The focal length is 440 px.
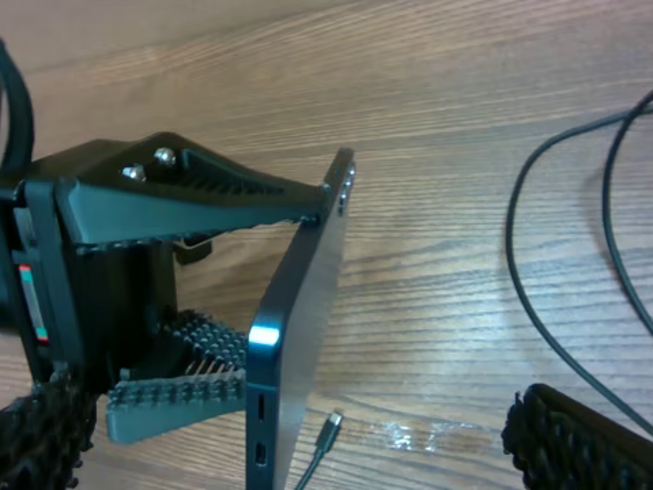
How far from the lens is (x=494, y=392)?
0.983ft

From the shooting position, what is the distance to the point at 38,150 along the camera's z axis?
0.541 meters

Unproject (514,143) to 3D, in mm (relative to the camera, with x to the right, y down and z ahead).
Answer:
(147, -79, 350)

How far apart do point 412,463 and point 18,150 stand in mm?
289

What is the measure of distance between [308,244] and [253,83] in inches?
14.59

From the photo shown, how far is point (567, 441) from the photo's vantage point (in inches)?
3.20

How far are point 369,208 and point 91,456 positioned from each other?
0.325 meters

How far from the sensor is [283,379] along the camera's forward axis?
0.108 metres

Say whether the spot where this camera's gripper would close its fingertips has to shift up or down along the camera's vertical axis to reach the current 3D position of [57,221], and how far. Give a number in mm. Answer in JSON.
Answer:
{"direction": "up", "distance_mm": 42}

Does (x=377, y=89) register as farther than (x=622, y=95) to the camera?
Yes

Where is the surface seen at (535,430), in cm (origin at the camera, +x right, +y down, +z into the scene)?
(4.3, 3.8, 9.2)

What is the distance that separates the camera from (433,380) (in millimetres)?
314

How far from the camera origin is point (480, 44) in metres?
0.386

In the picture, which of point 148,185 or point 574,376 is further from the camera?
point 574,376

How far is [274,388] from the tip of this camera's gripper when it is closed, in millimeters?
13

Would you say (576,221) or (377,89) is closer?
(576,221)

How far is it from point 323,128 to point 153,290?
262 mm

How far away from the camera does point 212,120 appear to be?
18.07 inches

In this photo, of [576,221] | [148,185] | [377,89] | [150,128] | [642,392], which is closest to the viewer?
[148,185]

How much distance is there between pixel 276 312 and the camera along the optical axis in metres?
0.106

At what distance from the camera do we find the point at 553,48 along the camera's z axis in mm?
364

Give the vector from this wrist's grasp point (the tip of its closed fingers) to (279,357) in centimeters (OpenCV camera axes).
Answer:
(-0.7, -0.8, 0.8)

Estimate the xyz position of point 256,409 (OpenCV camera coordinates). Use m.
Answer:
(-0.017, 0.040, 0.107)

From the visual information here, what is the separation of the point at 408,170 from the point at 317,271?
250 mm

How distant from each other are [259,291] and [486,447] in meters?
0.207

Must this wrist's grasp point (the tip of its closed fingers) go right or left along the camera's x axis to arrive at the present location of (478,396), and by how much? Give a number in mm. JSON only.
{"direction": "right", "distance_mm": 106}

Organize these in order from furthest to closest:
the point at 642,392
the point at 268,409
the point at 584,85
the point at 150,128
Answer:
the point at 150,128
the point at 584,85
the point at 642,392
the point at 268,409
